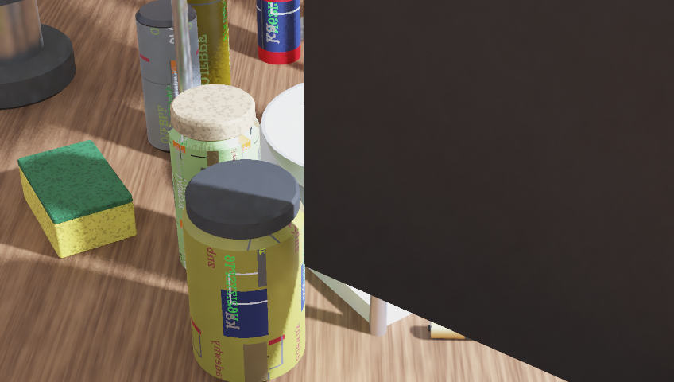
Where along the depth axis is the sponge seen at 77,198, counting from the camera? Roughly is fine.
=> Roughly 0.83 metres from the viewpoint.
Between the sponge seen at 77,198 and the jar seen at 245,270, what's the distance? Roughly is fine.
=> Approximately 0.24 metres.
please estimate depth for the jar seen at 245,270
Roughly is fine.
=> Roughly 0.66 metres from the viewpoint.
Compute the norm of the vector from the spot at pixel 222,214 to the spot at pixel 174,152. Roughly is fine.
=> The distance is about 0.13 metres.
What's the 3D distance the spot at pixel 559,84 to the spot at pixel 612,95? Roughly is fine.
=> Estimated: 0.03 metres.
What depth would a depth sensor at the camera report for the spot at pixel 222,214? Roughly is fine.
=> Its depth is about 0.65 metres.
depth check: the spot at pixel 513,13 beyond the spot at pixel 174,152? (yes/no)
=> no
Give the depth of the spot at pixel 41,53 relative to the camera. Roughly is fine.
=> I'd estimate 1.05 metres.
